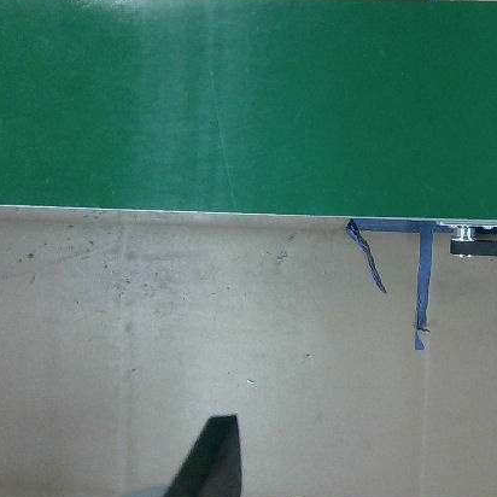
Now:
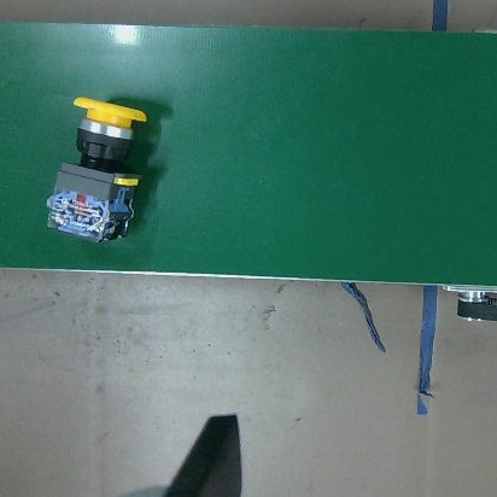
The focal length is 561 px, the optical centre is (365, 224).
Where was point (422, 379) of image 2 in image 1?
[419, 317]
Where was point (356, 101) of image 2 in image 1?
[360, 59]
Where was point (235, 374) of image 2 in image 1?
[251, 314]
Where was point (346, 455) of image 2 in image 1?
[351, 387]
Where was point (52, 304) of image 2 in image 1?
[86, 251]
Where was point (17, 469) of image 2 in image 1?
[51, 404]
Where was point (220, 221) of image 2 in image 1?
[241, 164]
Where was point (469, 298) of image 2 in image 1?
[460, 237]
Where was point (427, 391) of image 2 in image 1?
[424, 328]
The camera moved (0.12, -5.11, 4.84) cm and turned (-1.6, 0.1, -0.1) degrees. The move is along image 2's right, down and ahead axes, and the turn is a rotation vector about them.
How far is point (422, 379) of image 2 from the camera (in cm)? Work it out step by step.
Match in image 1: (419, 317)
Lens distortion: small
Without the rotation = (419, 317) rotated by (1.6, -0.1, 0.1) degrees = (418, 301)
Shift in y = 301 − 379 = -78 px
Pixels from centre = 301 − 224 = 77 px
Depth = (focal length × move down − pixels from centre × move ahead) ÷ shift = (561 × (-5.11) − 77 × 4.84) ÷ (-78) = (-2866.71 − 372.68) ÷ (-78) = -3239.39 ÷ (-78) = 41.5 cm
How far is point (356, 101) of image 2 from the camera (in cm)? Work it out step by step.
Match in image 1: (360, 59)
Lens distortion: small
Without the rotation = (360, 59) rotated by (1.6, -0.1, 0.1) degrees = (359, 42)
Shift in y = 42 − 101 = -59 px
Pixels from centre = 42 − 224 = -182 px
Depth = (focal length × move down − pixels from centre × move ahead) ÷ shift = (561 × (-5.11) − (-182) × 4.84) ÷ (-59) = (-2866.71 − (-880.88)) ÷ (-59) = -1985.83 ÷ (-59) = 33.7 cm
